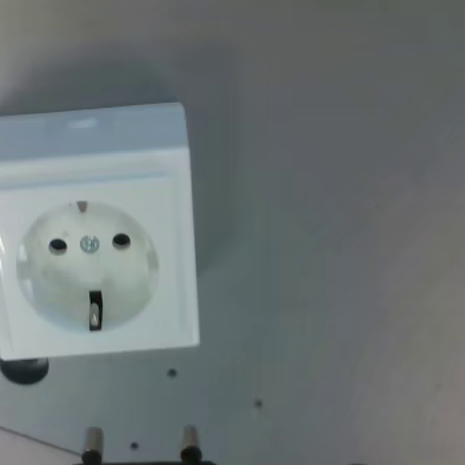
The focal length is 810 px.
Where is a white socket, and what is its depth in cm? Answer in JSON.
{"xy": [83, 192], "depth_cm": 21.8}
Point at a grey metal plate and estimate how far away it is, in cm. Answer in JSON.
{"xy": [369, 145], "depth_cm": 26.1}
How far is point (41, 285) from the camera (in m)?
0.239
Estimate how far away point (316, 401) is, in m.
0.306
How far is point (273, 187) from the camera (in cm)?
26.7
